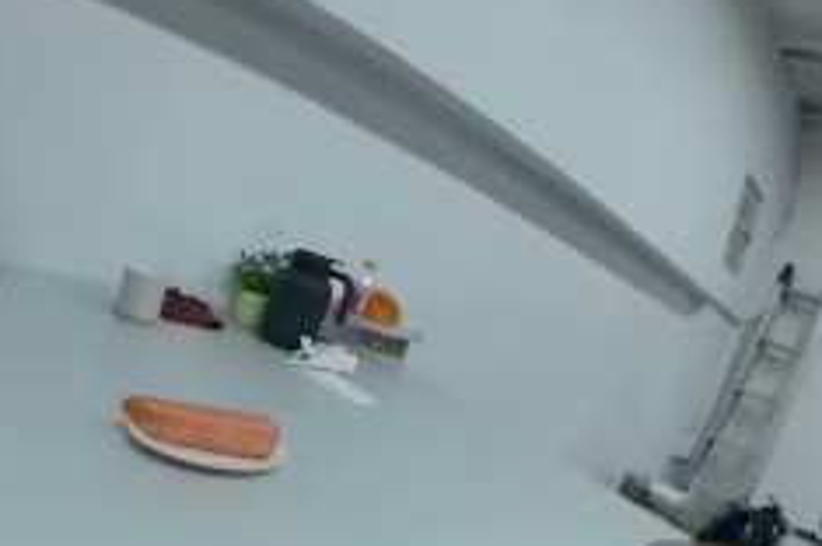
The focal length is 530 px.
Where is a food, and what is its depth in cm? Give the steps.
Pixel: (204, 432)
Edges: (125, 414), (276, 441)
Span in the image = √((276 - 125)² + (441 - 414)²) = 153 px
Physical span ≈ 15.8 cm
Depth = focal length × physical span / span in the image = 530 × 15.8 / 153 = 54.7 cm
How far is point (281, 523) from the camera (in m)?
0.452
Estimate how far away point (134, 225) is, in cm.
106.4
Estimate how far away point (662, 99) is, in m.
1.786
